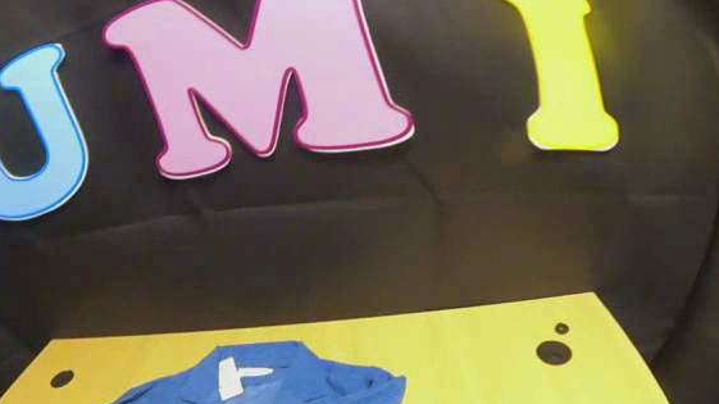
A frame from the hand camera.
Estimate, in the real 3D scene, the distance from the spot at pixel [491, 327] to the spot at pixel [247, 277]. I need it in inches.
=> Roughly 15.7 in in a straight line.
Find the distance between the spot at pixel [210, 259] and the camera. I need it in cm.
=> It's about 60.1 cm away.
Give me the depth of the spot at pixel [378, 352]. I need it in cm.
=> I'd say 57.0 cm.
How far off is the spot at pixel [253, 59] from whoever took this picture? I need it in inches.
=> Looks like 18.6 in.
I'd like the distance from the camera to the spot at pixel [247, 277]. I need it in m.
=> The spot at pixel [247, 277] sits about 0.619 m away.
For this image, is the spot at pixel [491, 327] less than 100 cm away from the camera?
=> Yes.
